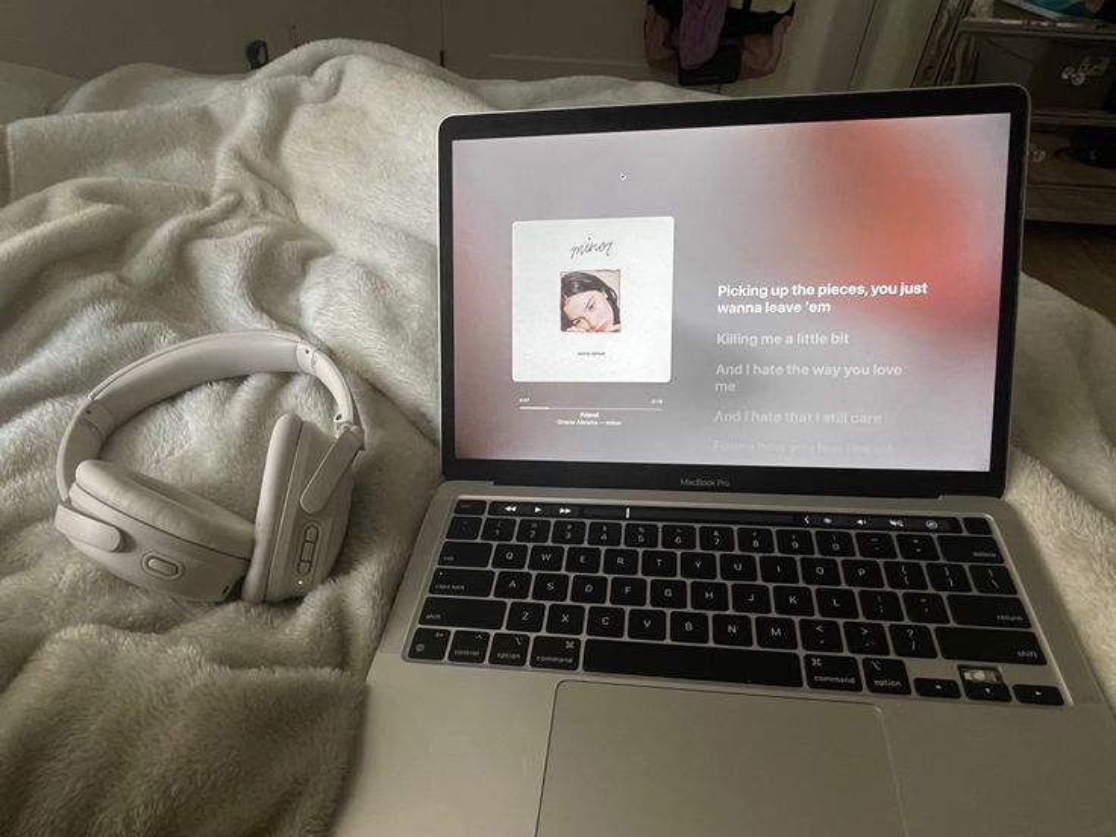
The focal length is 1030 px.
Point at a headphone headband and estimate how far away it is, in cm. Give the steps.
Position in the image: (191, 375)
Opposite edges: (70, 420), (325, 357)
Size in pixels = √((325 - 70)² + (420 - 357)²) = 263 px
Real size ≈ 14.0 cm
Depth = focal length × real size / size in pixels = 1030 × 14.0 / 263 = 54.8 cm
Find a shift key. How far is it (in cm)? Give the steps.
Position in the image: (989, 645)
Opposite edges: (937, 640), (1040, 651)
Size in pixels = √((1040 - 937)² + (651 - 640)²) = 104 px
Real size ≈ 4.6 cm
Depth = focal length × real size / size in pixels = 1030 × 4.6 / 104 = 45.6 cm
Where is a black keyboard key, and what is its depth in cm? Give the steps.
Position in the image: (693, 663)
Opposite edges: (586, 655), (801, 670)
Size in pixels = √((801 - 586)² + (670 - 655)²) = 216 px
Real size ≈ 9.6 cm
Depth = focal length × real size / size in pixels = 1030 × 9.6 / 216 = 45.8 cm
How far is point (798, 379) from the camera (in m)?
0.532
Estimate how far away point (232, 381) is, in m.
0.582
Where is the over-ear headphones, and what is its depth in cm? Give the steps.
Position in the image: (200, 525)
Opposite edges: (61, 501), (352, 461)
Size in pixels = √((352 - 61)² + (501 - 461)²) = 294 px
Real size ≈ 13.0 cm
Depth = focal length × real size / size in pixels = 1030 × 13.0 / 294 = 45.5 cm
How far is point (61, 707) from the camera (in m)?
0.393
